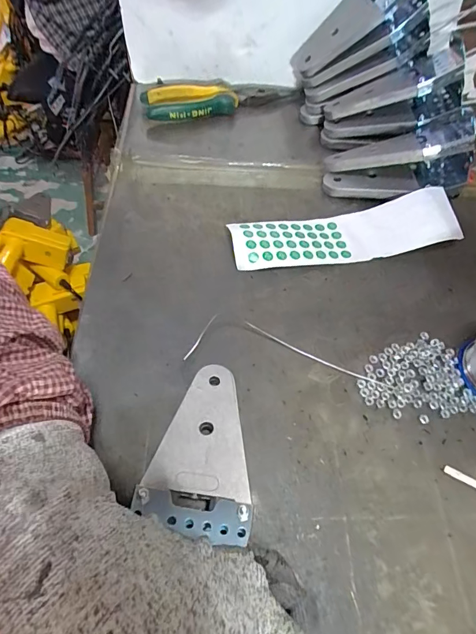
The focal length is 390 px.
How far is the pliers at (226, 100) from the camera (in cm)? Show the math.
Edges: (140, 93), (293, 92)
True span across the view ≈ 19.0 cm
Span in the image = √((293 - 140)² + (93 - 92)²) = 153 px
Depth = focal length × true span / span in the image = 390 × 19.0 / 153 = 48.4 cm
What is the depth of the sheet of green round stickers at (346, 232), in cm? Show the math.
Edges: (233, 254), (454, 214)
True span across the view ≈ 21.3 cm
Span in the image = √((454 - 233)² + (254 - 214)²) = 225 px
Depth = focal length × true span / span in the image = 390 × 21.3 / 225 = 36.9 cm
